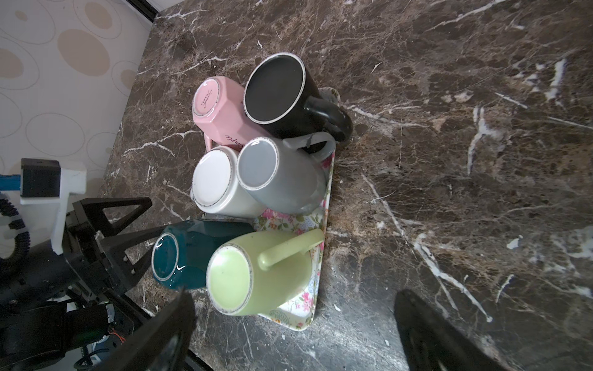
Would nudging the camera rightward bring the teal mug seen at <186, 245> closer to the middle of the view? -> No
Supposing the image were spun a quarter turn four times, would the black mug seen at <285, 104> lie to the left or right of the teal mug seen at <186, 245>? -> Right
